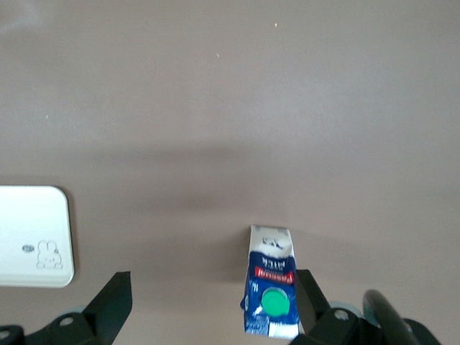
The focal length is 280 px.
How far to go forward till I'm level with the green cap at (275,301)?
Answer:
approx. 18.8 centimeters
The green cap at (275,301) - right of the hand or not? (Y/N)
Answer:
Y
